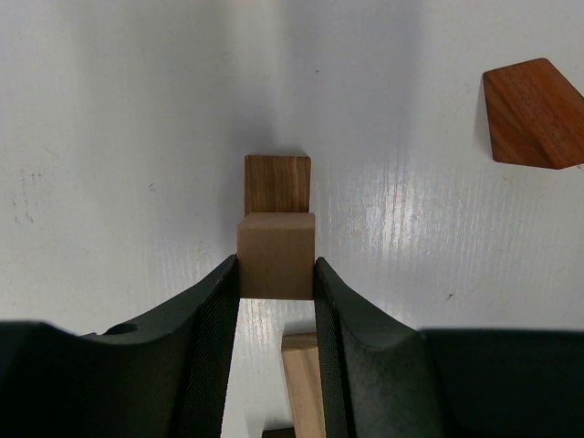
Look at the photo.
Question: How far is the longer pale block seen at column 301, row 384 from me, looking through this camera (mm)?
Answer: 184

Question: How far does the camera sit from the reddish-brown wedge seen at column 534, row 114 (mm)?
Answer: 144

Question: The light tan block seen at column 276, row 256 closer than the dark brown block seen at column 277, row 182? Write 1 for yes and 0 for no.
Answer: 1

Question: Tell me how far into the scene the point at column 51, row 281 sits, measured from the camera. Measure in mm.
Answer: 187

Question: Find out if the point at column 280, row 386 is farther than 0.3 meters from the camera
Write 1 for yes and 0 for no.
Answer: 0

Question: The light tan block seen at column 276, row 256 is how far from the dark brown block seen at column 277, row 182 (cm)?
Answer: 3.8

